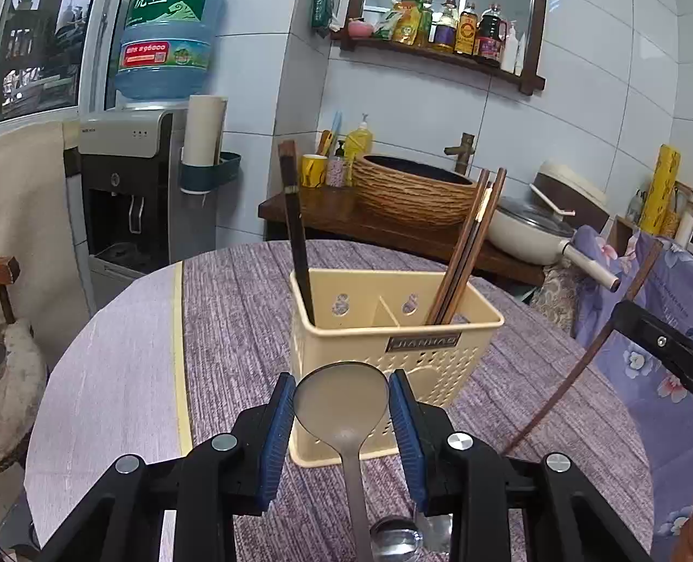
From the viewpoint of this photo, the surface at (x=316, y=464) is 9.9 in away.
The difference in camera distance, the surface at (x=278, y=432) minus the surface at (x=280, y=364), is -10.5 in.
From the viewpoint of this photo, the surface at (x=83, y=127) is 23.0 in away.
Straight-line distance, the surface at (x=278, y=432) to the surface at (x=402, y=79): 48.7 in.
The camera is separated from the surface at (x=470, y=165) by 44.0 in.
